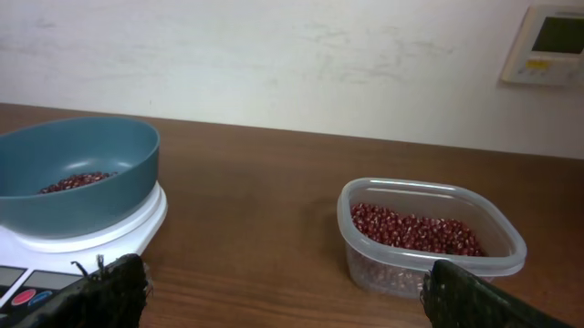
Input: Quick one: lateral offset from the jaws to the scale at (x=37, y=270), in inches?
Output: Left 8.9 in.
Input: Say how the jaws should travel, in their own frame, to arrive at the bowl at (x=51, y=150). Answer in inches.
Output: Left 11.0 in, down 2.3 in and forward 9.6 in.
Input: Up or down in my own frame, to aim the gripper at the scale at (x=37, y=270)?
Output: Down.
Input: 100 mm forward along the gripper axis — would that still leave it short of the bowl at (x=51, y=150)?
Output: Yes.
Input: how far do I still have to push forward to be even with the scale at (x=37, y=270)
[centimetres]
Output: 12.6 cm.
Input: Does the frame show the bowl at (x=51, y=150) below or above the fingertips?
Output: Above.
